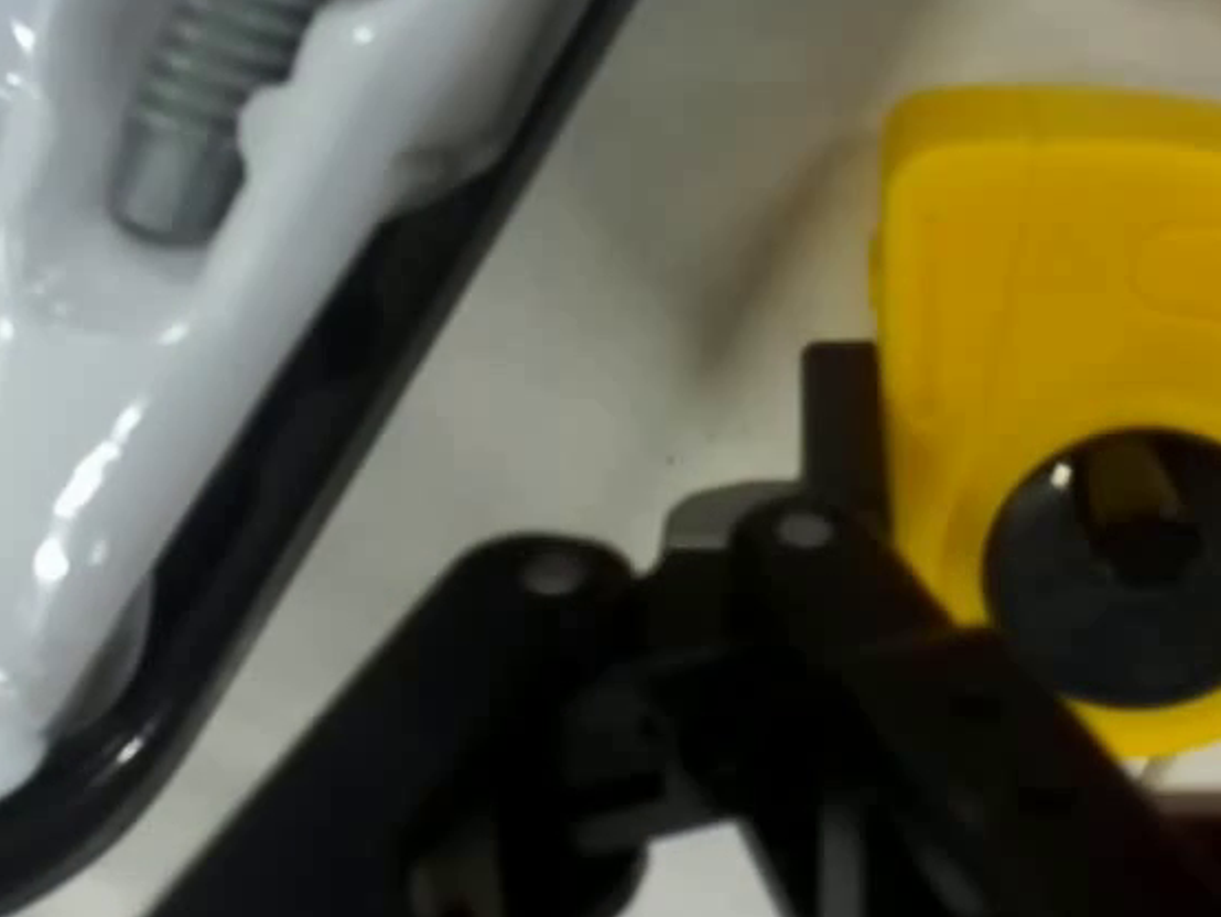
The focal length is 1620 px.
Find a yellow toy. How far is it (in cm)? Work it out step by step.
Pixel: (1140, 479)
Edge pixels: (1105, 90), (1160, 751)
Size in the image = √((1160 − 1105)² + (751 − 90)²) = 663 px
True size ≈ 6.4 cm
Distance from the camera = focal length × true size / size in the image = 1620 × 6.4 / 663 = 15.6 cm
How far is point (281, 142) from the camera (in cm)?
12.1
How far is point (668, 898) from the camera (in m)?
0.191
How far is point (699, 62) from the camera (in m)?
0.176
